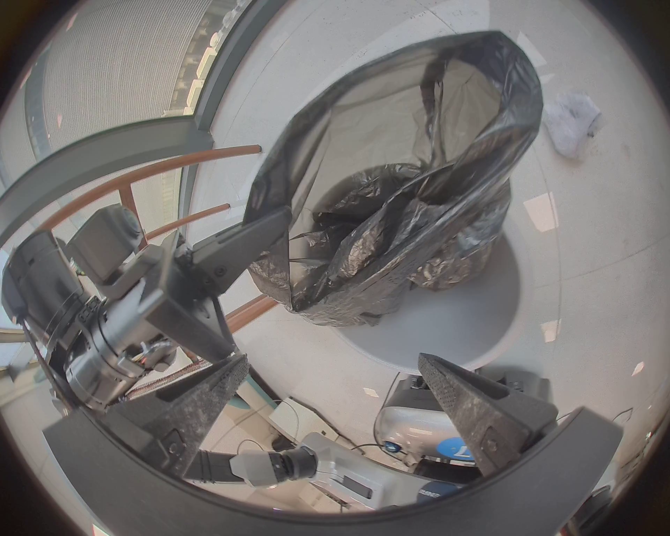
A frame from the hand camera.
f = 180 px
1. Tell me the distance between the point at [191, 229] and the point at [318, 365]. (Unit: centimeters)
About 138.2 centimeters, straight-line.
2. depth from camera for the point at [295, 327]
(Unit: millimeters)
Estimated at 821 millimeters.
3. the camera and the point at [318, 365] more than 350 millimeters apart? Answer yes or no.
Yes
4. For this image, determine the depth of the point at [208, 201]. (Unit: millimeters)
825 millimeters from the camera.
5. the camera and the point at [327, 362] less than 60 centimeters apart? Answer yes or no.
No
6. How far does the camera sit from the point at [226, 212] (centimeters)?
75.1 centimeters.
